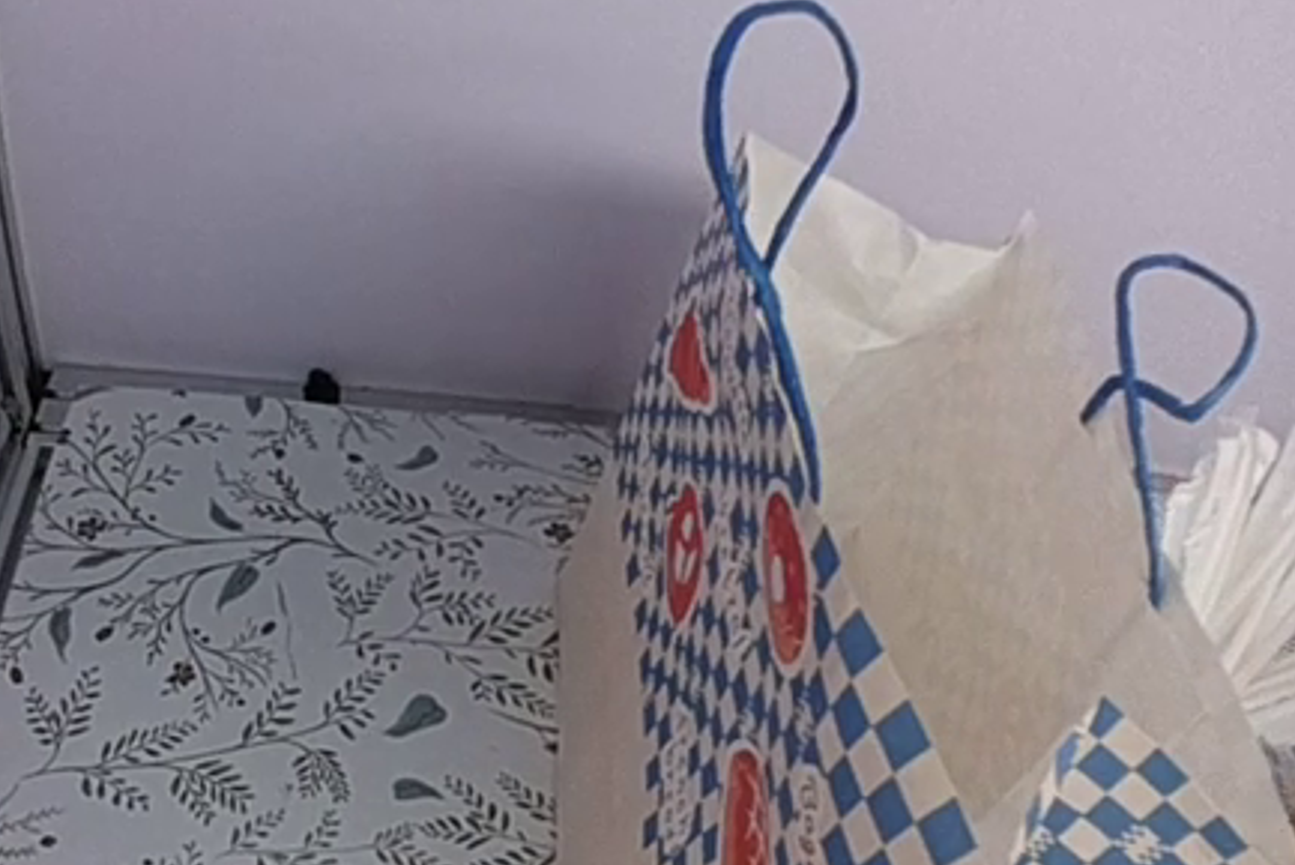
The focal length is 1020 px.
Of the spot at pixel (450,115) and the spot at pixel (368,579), the spot at pixel (450,115) is higher.
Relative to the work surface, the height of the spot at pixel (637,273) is 99 mm.
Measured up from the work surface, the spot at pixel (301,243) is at 95 mm.
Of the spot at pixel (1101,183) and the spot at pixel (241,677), the spot at pixel (241,677) is lower.
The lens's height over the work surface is 440 mm.
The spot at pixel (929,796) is 267 mm above the work surface.
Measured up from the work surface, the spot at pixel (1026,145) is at 232 mm.
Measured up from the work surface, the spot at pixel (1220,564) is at 174 mm.
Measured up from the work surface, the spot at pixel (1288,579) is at 184 mm.
